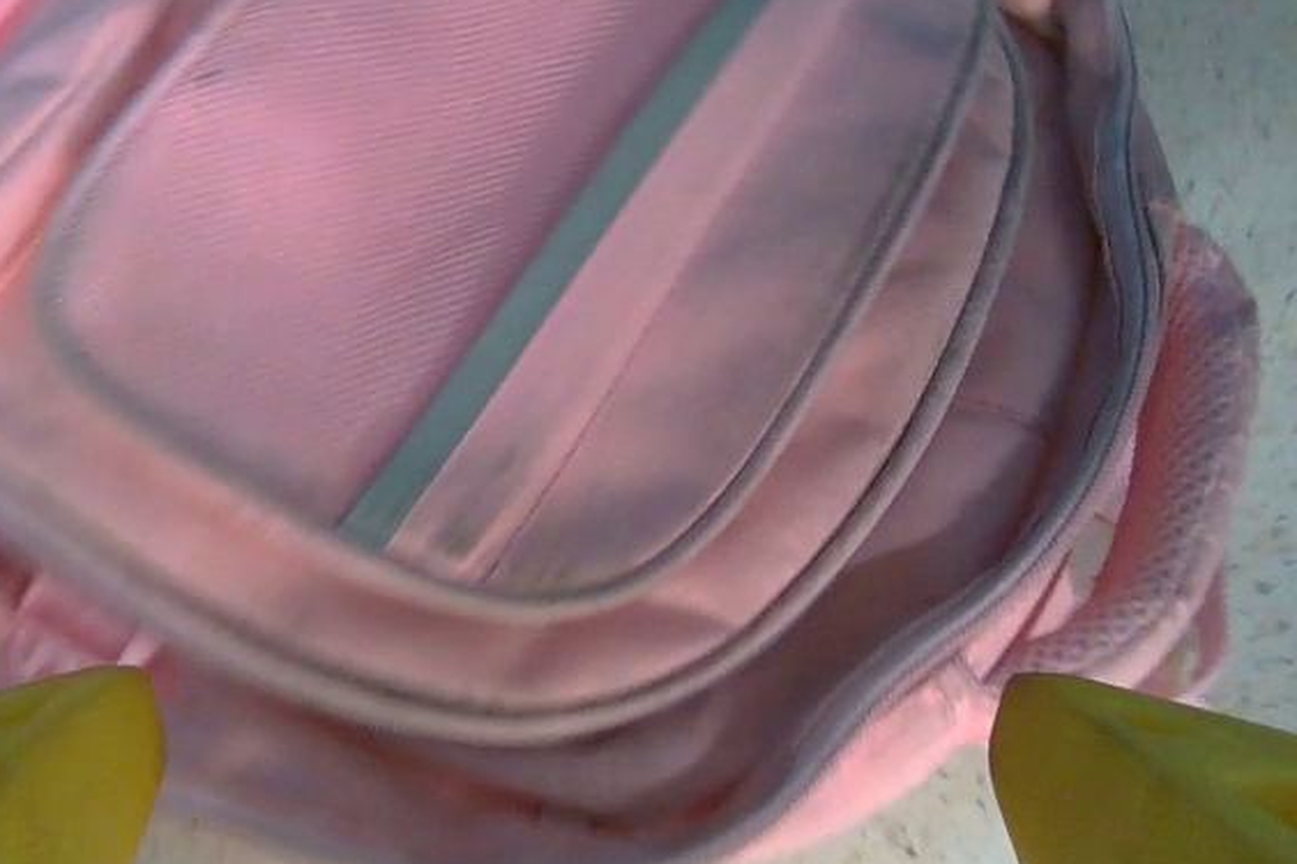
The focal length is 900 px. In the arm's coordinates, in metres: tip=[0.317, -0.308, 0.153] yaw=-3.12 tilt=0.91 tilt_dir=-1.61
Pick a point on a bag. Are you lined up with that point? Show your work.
Bag: at (623, 337)
Spot straight below the gripper: (537, 764)
Error right in the image ≈ 0.014 m
Error up in the image ≈ 0.074 m
Image right, in the arm's axes = (cos(yaw), sin(yaw)) = (cos(-3.12), sin(-3.12)) = (-1.000, -0.022)
Image up, in the arm's axes = (-sin(yaw), cos(yaw)) = (0.022, -1.000)
Move = error right × image right + error up × image up = 0.014 × (-1.000, -0.022) + 0.074 × (0.022, -1.000) = (-0.012, -0.074) m
New position = tip + move = (0.317, -0.308) + (-0.012, -0.074) = (0.305, -0.382) m
Length of the move = √((-0.012)² + (-0.074)²) = 0.075 m
Lined up (within 0.02 m)? 0.075 ≥ 0.02, so no
